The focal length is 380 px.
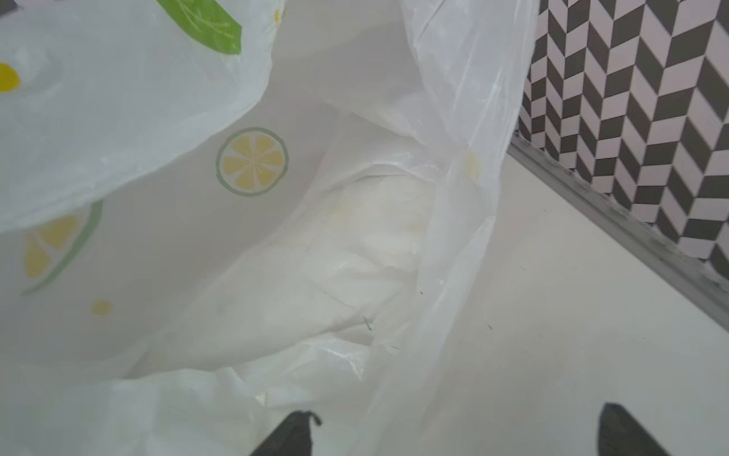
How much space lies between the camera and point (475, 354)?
0.25 metres

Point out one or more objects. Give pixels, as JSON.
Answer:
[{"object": "bag", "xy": [110, 144]}]

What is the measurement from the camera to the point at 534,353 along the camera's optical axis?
235mm

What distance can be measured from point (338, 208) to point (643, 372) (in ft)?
0.86

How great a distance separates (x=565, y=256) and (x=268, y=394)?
23.8cm

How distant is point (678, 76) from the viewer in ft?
0.75

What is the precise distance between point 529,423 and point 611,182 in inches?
9.75

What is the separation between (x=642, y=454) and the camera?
0.218 feet

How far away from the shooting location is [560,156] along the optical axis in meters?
0.40

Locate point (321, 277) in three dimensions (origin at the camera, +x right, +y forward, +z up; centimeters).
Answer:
(-3.1, 31.9, -3.7)

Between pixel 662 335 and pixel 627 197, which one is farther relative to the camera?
pixel 627 197

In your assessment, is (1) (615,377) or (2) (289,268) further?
(2) (289,268)

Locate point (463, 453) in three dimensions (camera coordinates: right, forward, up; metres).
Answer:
(0.056, 0.207, -0.115)

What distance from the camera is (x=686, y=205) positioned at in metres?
0.27

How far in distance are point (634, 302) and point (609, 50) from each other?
0.18 meters

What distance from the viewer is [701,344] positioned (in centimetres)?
20.8

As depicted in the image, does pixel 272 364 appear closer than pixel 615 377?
No

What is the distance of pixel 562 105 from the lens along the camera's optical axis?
1.164 ft
